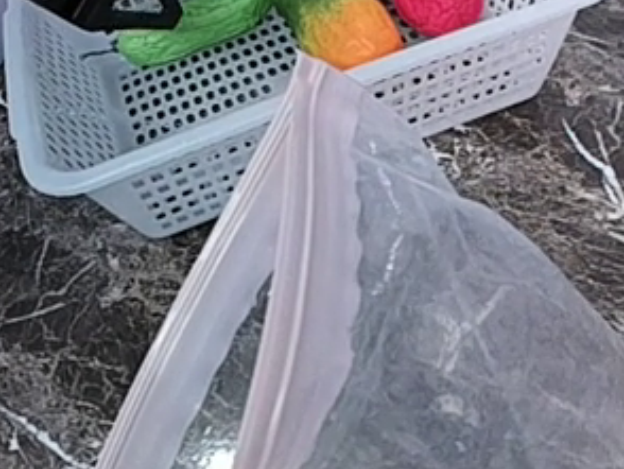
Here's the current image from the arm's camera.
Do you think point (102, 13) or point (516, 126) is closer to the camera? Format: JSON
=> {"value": "point (102, 13)"}
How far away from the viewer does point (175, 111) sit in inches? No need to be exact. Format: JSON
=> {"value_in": 20}
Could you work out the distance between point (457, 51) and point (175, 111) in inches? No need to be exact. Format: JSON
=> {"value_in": 9}
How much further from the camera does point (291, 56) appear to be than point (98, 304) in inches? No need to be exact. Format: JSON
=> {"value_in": 4}
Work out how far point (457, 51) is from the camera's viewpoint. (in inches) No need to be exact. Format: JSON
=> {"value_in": 14}
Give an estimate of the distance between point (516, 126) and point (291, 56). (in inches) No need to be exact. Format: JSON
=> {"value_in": 7}
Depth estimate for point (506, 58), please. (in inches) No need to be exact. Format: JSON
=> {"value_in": 16}
